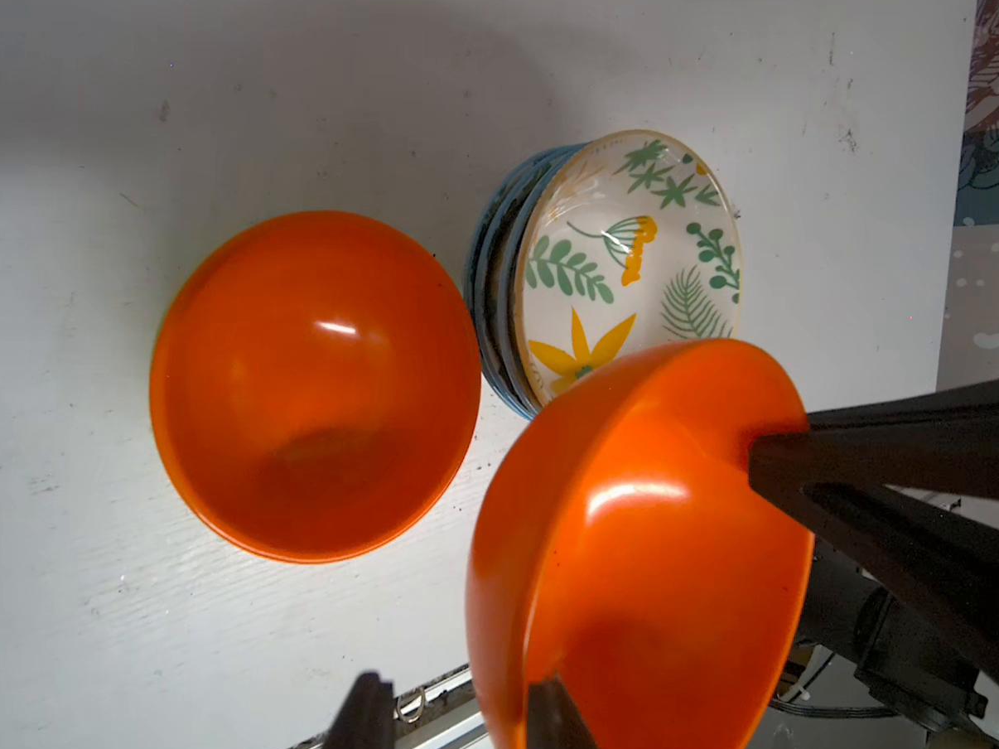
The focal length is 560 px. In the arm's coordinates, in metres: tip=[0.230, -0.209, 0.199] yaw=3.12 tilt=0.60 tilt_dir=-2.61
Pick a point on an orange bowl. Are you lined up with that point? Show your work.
Orange bowl: pixel (318, 363)
Going straight down, the gripper lands at: (281, 468)
Gap right in the picture ≈ 0.019 m
Gap up in the picture ≈ 0.036 m
Picture right, in the arm's axes = (cos(yaw), sin(yaw)) = (cos(3.12), sin(3.12)) = (-1.000, 0.022)
Picture up, in the arm's axes = (-sin(yaw), cos(yaw)) = (-0.022, -1.000)
Move = gap right * picture right + gap up * picture up = 0.019 * (-1.000, 0.022) + 0.036 * (-0.022, -1.000) = (-0.020, -0.036) m
New position = tip + move = (0.230, -0.209) + (-0.020, -0.036) = (0.210, -0.245) m
Length of the move = sqrt((-0.020)^2 + (-0.036)^2) = 0.041 m
Lined up (within 0.02 m)? 0.041 >= 0.02, so no
